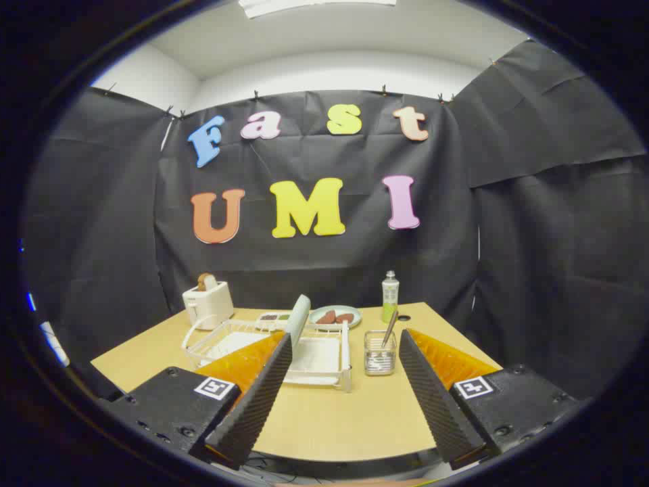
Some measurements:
1. Tell me the distance from the camera to the spot at pixel column 213, row 299. No need to be exact.
From where the picture was taken, the spot at pixel column 213, row 299 is about 68cm away.
2. Which one is deeper in the image, the green-and-white bottle at column 390, row 297 or the spot at pixel column 450, row 170?
Of the spot at pixel column 450, row 170 and the green-and-white bottle at column 390, row 297, the one sitting further away is the spot at pixel column 450, row 170.
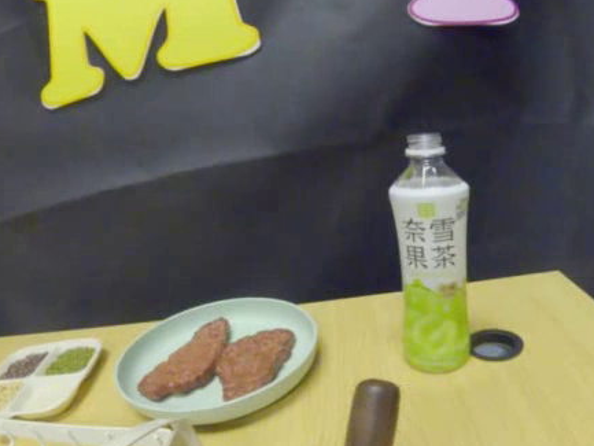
3. Tell me the distance from the camera to the spot at pixel column 26, row 405. No need to be exact.
From where the picture was taken, the spot at pixel column 26, row 405 is about 35cm away.
